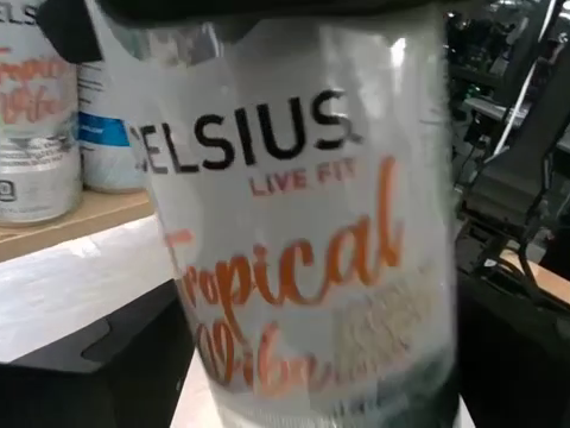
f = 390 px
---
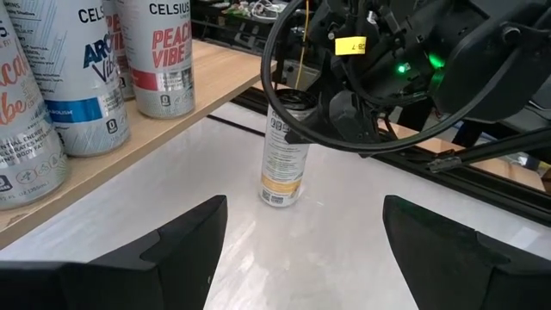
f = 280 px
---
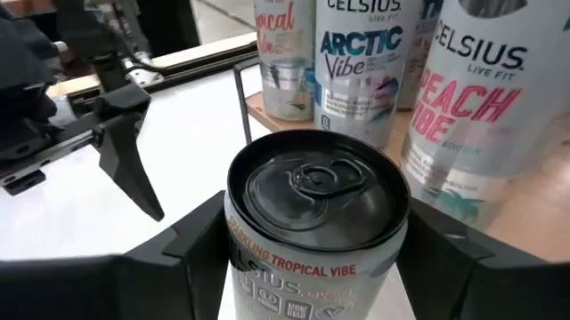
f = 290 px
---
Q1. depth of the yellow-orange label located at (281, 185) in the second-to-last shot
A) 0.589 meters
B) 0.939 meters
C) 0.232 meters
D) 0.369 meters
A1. D)

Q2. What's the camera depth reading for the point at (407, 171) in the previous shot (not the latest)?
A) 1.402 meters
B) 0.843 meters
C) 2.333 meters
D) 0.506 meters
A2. D)

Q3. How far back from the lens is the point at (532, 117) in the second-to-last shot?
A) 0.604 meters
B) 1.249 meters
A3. A)

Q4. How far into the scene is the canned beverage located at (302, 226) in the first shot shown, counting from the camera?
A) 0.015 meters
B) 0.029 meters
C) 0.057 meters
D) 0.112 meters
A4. C)

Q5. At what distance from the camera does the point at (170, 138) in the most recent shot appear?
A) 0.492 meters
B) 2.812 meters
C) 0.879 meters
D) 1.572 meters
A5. A)

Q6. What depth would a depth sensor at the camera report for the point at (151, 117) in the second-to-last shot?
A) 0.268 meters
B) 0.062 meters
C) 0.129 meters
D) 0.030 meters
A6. A)

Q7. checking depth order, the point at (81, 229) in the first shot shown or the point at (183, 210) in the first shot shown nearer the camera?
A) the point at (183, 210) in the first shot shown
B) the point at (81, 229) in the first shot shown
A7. A)

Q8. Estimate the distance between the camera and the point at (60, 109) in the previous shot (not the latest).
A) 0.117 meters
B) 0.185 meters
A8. B)

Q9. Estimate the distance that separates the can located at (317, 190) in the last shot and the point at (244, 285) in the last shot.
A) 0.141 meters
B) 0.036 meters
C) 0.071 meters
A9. B)

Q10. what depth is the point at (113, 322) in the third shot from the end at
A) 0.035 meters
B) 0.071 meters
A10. B)

